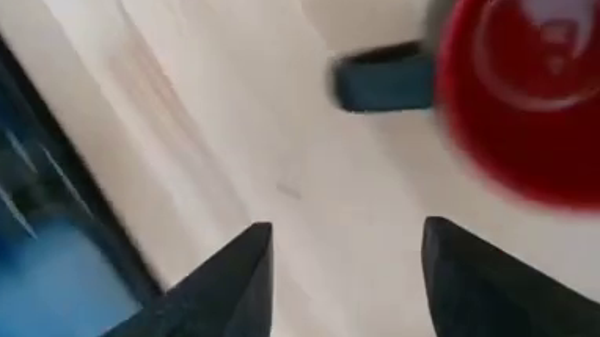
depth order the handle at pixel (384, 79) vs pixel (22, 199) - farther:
Pixel (22, 199).
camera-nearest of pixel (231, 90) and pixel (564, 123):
Pixel (564, 123).
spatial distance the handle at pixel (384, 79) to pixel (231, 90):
3.6 inches.
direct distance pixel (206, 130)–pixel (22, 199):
5.2 inches.
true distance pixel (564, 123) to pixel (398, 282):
5.1 inches.
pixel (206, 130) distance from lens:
12.0 inches.
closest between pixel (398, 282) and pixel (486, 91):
Pixel (486, 91).
